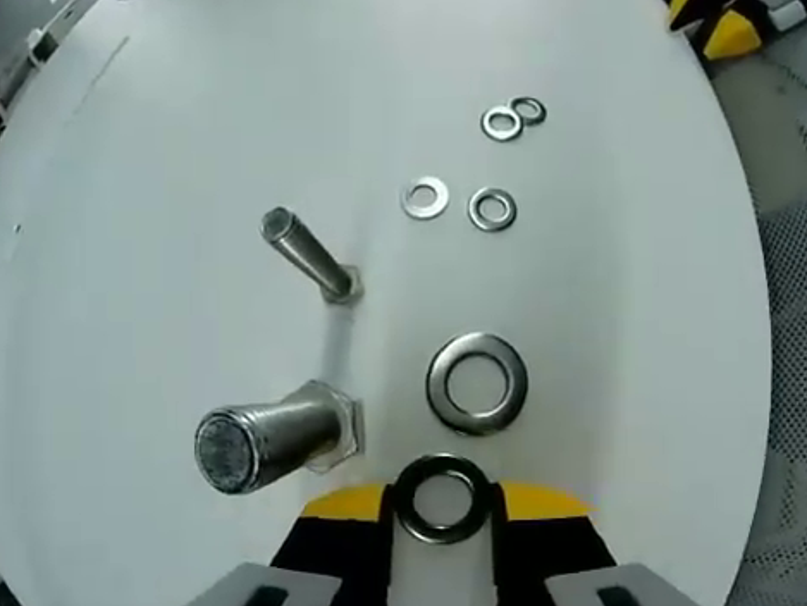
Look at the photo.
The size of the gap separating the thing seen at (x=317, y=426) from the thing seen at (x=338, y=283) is 0.030 m.
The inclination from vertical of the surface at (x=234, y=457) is 85 deg.
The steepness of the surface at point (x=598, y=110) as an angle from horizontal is 0 deg.
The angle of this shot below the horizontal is 76 deg.
